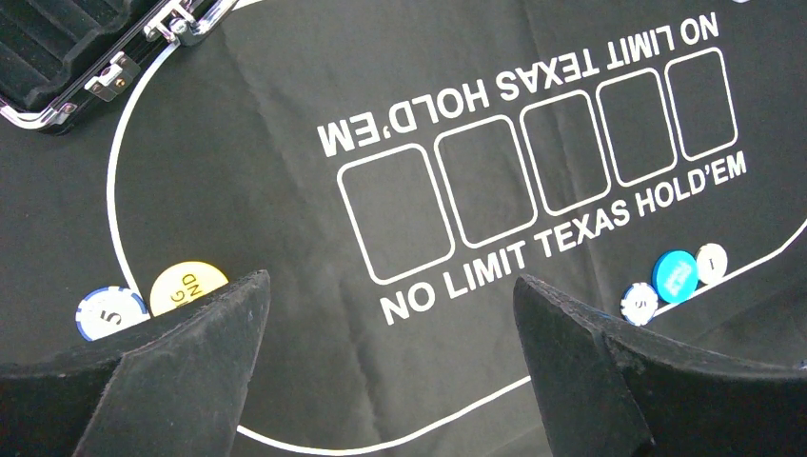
Q: If the gripper were to line up with the black case at (49, 49), would it shift left or right?
A: Left.
Q: If the hand keeps moving straight where it points, how far until the fingertips are level with the black case at (49, 49)? Answer in cm. No need to be exact.
A: 15 centimetres.
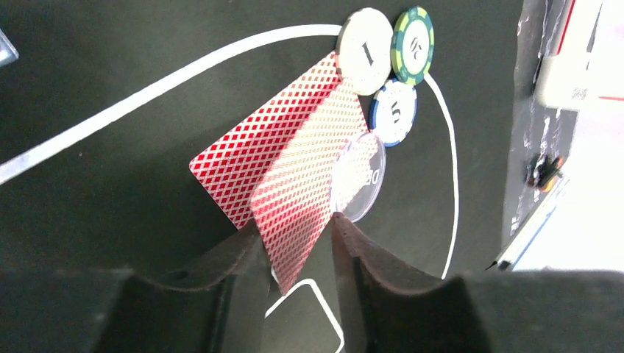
Q: If the gripper were to line up with the green chip at (413, 44), would it shift left or right?
A: Right.
Q: If the hand keeps moving straight where it points, how far until the fingertips are level with the white chip at (364, 51)? Answer in cm. No need to be exact.
A: 6 centimetres.
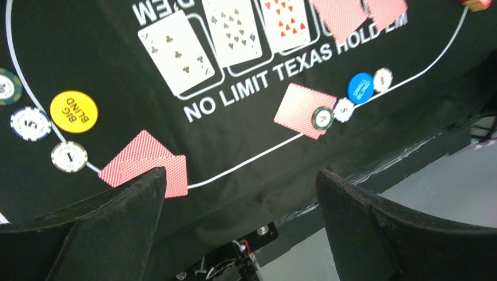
Q: If the gripper were to line up with the yellow button, would it shift left or right?
A: Left.
Q: If the hand keeps moving straight where it points, how far until the fingertips are level with the yellow button? Answer in cm. No need to be exact.
A: 14 centimetres.
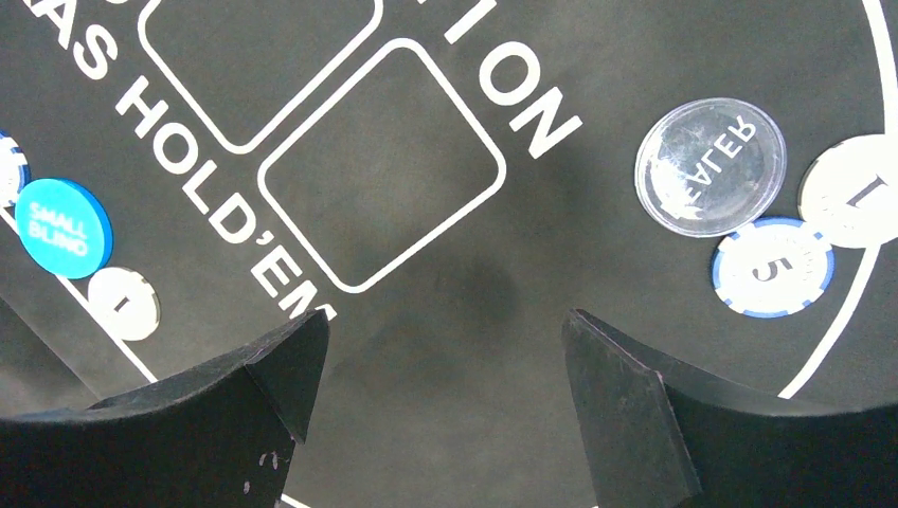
Q: If the gripper were to line up with the white chip at (858, 191), would it shift left or right?
A: Right.
Q: If the hand keeps moving straight where it points, how far until the fingertips are level with the white chip at (858, 191)? Answer in cm. No need to be exact.
A: 4 centimetres.
